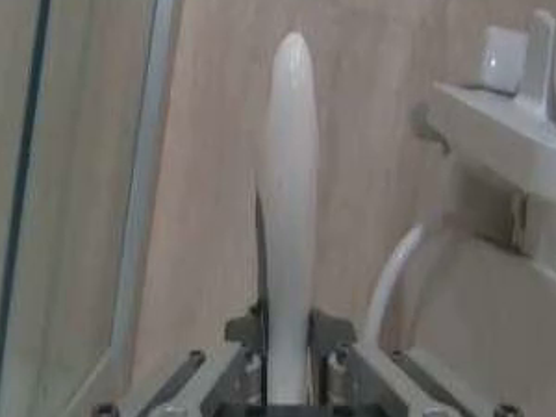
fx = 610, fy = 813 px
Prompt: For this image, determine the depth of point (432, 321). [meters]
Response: 0.63

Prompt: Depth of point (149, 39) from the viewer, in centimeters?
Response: 79

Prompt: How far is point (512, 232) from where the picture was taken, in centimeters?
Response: 57

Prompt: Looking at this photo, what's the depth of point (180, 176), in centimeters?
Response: 83

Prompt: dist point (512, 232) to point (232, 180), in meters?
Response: 0.39

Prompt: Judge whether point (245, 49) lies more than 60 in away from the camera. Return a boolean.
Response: False

